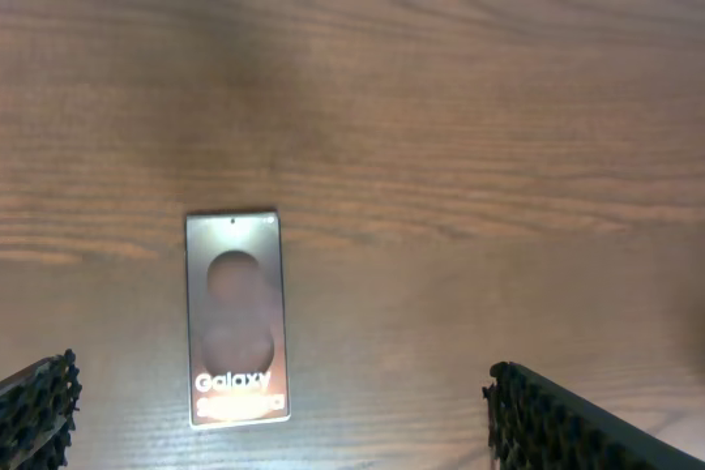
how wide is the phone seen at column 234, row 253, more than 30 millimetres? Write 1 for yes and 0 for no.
1
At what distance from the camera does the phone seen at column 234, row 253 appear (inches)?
~13.4 inches
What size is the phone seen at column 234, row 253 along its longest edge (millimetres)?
~164 millimetres
